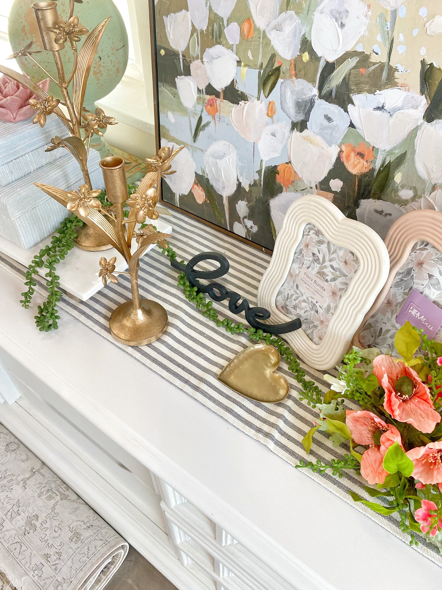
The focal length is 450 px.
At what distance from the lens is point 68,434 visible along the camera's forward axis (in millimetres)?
1086

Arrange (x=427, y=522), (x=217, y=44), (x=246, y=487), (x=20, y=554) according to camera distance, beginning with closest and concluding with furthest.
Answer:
1. (x=427, y=522)
2. (x=246, y=487)
3. (x=217, y=44)
4. (x=20, y=554)

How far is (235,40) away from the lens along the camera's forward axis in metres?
0.74

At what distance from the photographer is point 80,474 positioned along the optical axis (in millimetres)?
1128

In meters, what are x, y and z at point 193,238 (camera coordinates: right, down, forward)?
(-0.06, -0.12, 0.97)

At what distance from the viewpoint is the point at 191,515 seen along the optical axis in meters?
0.78

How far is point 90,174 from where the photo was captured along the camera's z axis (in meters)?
0.92

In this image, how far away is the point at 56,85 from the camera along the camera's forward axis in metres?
0.94

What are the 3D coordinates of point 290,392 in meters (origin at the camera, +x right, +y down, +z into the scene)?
(0.11, 0.16, 0.72)

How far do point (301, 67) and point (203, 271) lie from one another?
1.25 feet

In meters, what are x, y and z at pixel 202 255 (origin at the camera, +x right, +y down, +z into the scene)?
(-0.03, -0.07, 0.78)

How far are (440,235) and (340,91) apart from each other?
0.26 meters

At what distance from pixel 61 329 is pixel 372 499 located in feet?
1.89

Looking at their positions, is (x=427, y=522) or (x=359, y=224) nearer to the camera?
(x=427, y=522)

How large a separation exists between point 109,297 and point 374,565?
24.1 inches

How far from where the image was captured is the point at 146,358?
0.77m

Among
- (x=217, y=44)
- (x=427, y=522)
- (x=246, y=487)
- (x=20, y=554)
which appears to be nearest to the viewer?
(x=427, y=522)

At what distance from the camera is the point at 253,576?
73cm

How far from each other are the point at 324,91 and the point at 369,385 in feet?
1.44

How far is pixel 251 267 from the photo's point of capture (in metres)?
0.91

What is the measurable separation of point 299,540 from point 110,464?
527mm

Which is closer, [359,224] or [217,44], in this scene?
[359,224]

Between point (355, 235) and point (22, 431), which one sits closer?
point (355, 235)
